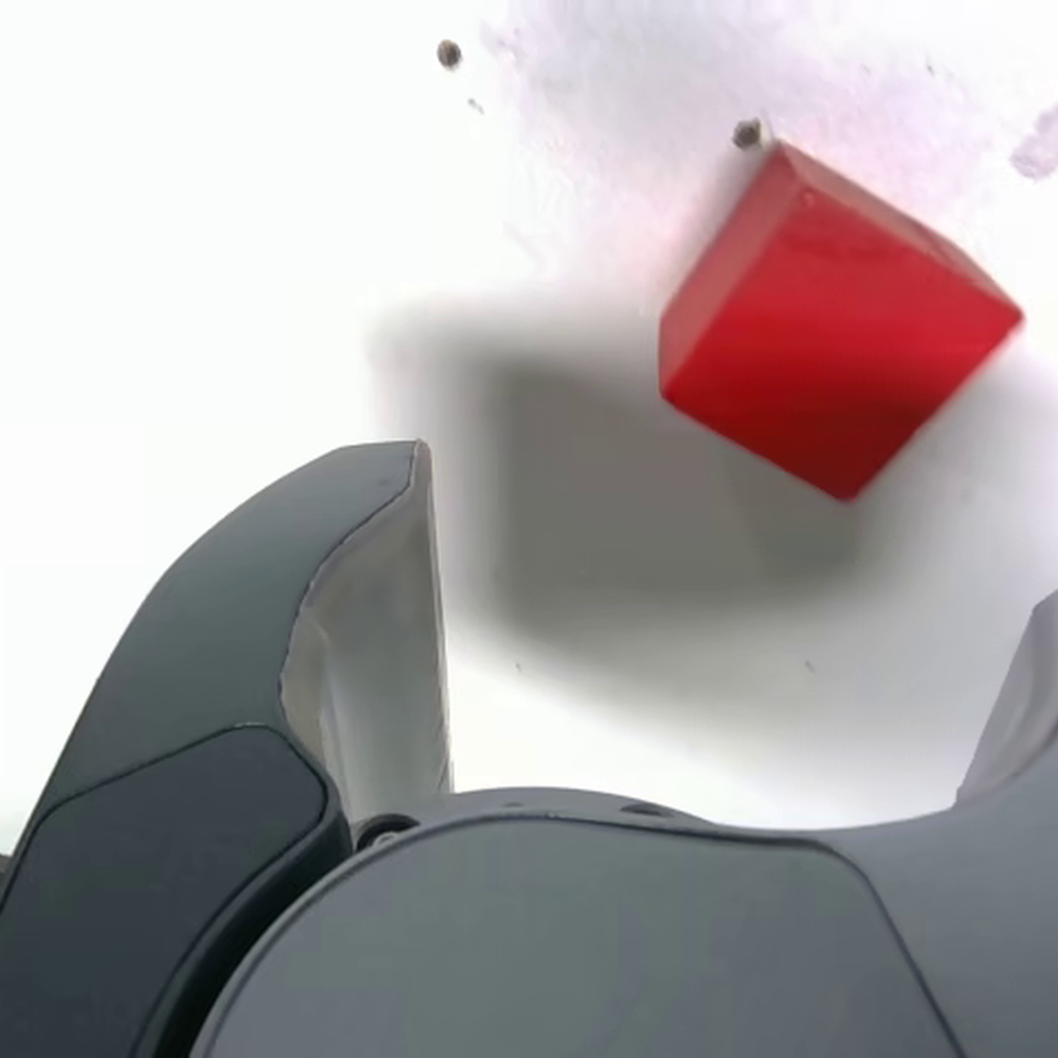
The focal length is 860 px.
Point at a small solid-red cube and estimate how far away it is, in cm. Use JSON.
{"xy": [827, 320], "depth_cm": 13.5}
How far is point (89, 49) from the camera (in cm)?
17.8
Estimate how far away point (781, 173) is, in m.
0.146
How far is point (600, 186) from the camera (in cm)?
16.9
